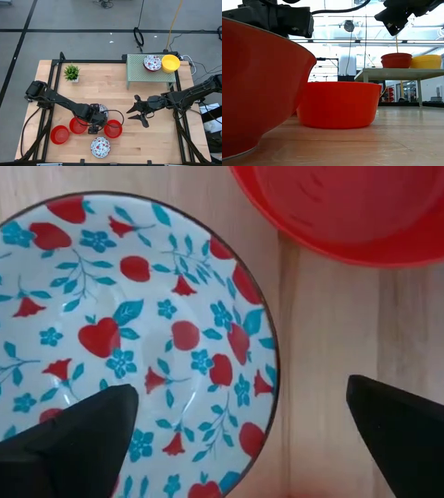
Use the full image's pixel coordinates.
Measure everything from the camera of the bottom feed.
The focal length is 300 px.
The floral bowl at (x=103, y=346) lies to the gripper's left.
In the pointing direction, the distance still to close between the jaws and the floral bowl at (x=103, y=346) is 1.5 inches.
